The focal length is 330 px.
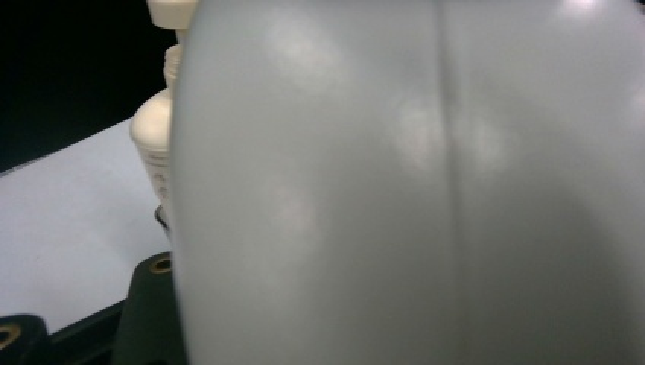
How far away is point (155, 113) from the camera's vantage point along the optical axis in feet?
0.708

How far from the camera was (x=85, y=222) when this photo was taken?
0.369m

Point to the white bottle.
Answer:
[419,189]

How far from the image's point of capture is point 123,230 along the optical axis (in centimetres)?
36.4

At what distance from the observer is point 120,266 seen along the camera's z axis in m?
0.334

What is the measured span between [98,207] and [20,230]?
7.5 centimetres

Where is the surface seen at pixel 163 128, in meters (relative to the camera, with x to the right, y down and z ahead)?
(-0.102, -0.034, 0.212)

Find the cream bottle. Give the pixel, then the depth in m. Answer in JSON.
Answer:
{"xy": [152, 137], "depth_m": 0.211}

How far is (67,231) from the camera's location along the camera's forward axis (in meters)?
0.359

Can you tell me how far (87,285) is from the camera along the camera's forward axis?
0.319 m

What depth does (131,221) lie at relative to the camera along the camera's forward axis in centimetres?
37.3

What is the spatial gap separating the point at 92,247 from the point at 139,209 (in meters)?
0.061

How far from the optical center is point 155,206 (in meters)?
0.390

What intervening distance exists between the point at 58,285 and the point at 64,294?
0.014 metres

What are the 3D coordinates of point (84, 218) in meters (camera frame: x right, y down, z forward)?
(-0.270, 0.041, 0.373)
